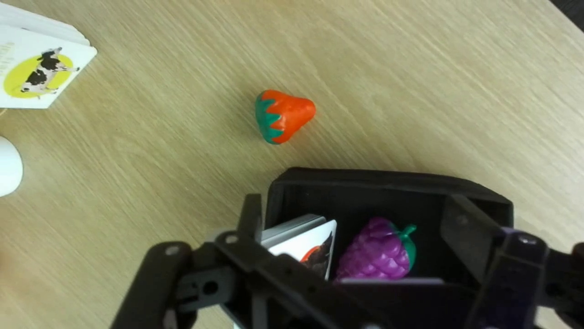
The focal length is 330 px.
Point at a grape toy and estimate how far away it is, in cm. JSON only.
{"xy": [377, 251], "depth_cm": 25.7}
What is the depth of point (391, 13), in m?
0.274
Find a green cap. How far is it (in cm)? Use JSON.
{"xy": [269, 120], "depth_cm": 26.0}
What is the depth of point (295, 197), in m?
0.305
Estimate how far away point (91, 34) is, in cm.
32.4
